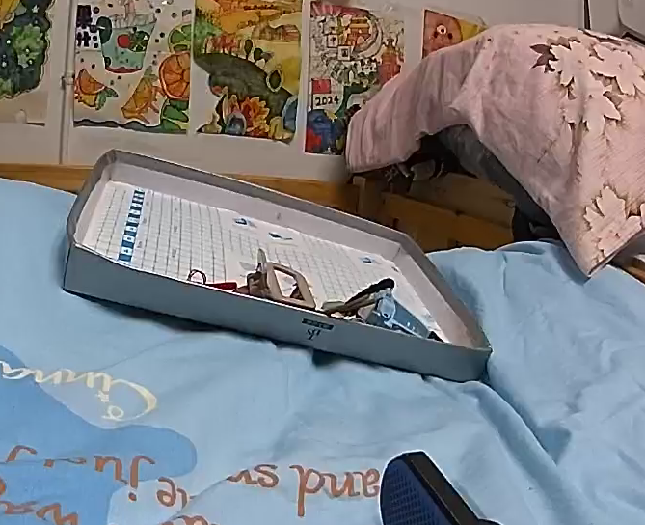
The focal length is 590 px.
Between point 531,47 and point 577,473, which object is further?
point 531,47

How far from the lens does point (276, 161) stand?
4.587 ft

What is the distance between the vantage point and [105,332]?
1.187 ft

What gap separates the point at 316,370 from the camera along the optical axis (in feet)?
1.393

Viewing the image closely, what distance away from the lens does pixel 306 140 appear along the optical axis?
55.64 inches

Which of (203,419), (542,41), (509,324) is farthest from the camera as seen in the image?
(542,41)

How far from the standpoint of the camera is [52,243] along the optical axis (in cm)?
41.8

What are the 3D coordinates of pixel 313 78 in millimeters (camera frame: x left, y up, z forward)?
(4, 436, 1387)

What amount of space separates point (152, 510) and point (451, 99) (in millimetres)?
882

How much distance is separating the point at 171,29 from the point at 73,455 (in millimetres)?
1202

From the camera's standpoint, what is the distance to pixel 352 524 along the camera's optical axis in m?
0.255

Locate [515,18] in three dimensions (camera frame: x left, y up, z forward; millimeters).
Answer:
(-601, 683, 1567)

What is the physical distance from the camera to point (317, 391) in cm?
39.9

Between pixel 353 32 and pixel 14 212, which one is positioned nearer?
pixel 14 212

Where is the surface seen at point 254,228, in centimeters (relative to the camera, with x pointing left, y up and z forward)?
(6.9, 3.5, 60.4)

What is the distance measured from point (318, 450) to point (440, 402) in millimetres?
138

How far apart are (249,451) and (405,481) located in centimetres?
20.6

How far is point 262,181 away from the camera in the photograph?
1.363 metres

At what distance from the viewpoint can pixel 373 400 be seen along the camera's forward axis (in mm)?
411

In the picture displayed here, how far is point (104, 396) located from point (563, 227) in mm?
615

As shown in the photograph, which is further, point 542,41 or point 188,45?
point 188,45

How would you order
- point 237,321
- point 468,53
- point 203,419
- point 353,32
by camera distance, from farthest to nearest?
1. point 353,32
2. point 468,53
3. point 237,321
4. point 203,419

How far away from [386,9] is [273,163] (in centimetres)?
50.3
